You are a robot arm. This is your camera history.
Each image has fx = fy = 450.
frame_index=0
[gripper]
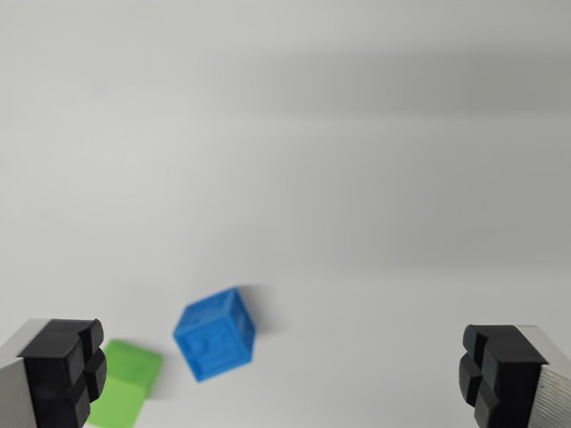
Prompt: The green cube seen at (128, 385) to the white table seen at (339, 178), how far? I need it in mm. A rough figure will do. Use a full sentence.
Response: A string stretched from the green cube seen at (128, 385) to the white table seen at (339, 178) would measure 265 mm.

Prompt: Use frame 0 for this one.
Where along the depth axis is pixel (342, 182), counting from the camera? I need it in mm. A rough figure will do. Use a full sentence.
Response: The distance from the camera to pixel (342, 182) is 417 mm.

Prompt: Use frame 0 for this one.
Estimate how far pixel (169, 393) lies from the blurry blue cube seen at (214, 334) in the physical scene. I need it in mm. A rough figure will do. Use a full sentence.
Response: Measured in 3D, the distance from the blurry blue cube seen at (214, 334) to pixel (169, 393) is 123 mm.

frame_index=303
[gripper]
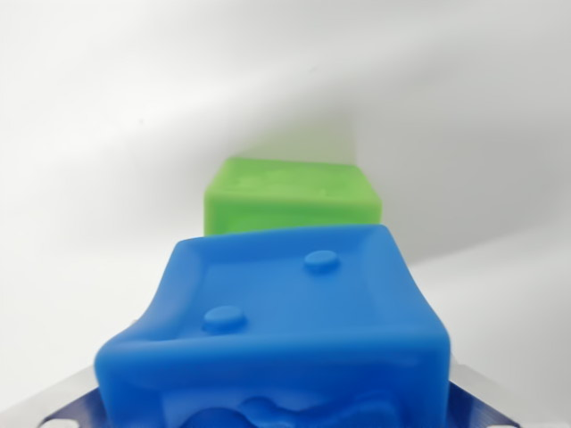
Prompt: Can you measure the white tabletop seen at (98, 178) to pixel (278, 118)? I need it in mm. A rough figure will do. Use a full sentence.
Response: Measured point to point, the white tabletop seen at (98, 178) and pixel (278, 118) are 78 mm apart.

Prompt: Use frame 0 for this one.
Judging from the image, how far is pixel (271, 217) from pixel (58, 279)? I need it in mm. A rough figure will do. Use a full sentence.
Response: The vector from pixel (271, 217) to pixel (58, 279) has a length of 214 mm.

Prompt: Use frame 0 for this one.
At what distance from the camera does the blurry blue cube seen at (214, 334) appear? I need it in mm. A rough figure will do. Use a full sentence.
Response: Along the camera's viewing axis, the blurry blue cube seen at (214, 334) is 397 mm out.

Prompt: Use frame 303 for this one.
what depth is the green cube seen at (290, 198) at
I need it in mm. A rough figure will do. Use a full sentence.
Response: The green cube seen at (290, 198) lies at roughly 132 mm from the camera.

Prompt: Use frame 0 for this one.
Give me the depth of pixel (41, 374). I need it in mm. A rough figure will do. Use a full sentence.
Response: Judging by eye, pixel (41, 374) is 89 mm from the camera.

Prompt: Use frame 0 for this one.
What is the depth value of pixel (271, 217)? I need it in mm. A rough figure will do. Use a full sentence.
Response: Measured from the camera, pixel (271, 217) is 424 mm away.

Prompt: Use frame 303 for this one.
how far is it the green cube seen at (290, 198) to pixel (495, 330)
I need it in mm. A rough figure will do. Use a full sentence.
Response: Pixel (495, 330) lies at a distance from the green cube seen at (290, 198) of about 131 mm.

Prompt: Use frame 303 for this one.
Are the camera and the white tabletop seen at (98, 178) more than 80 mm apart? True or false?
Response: True

